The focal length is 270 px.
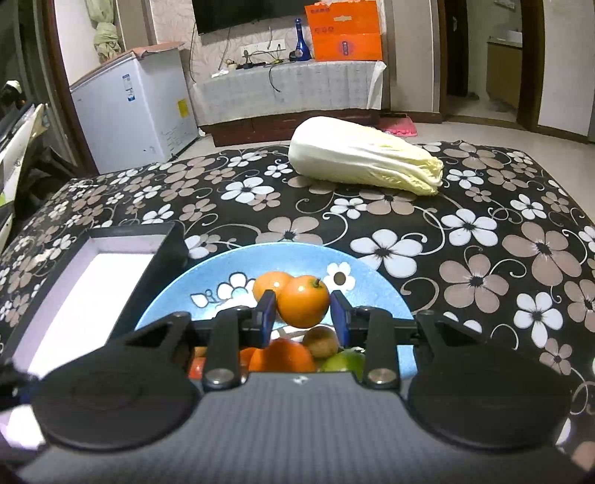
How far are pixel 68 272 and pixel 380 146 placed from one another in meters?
0.429

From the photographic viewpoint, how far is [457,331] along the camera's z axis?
73 millimetres

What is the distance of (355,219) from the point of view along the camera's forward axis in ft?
0.999

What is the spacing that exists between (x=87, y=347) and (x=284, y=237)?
0.245 m

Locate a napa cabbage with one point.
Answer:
(364, 156)

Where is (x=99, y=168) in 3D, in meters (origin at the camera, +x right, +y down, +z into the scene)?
(-1.712, -0.513, 1.833)

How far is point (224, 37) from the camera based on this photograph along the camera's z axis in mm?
1679

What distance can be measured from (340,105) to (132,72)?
4.477 feet

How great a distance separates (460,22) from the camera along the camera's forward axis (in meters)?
2.052

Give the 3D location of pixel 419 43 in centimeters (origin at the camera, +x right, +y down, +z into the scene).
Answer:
(82.6, -131.0, 149.6)

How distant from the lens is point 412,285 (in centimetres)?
22.3

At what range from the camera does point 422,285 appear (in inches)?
8.71

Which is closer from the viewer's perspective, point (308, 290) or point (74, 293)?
point (308, 290)

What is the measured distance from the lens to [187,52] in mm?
1763

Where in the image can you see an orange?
[303, 306]

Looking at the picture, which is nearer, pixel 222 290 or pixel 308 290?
pixel 308 290

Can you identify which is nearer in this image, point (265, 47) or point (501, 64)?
point (265, 47)

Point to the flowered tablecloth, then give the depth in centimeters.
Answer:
[483,242], 24.7 centimeters

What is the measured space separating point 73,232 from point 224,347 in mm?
507

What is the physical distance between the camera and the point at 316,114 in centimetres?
161.4
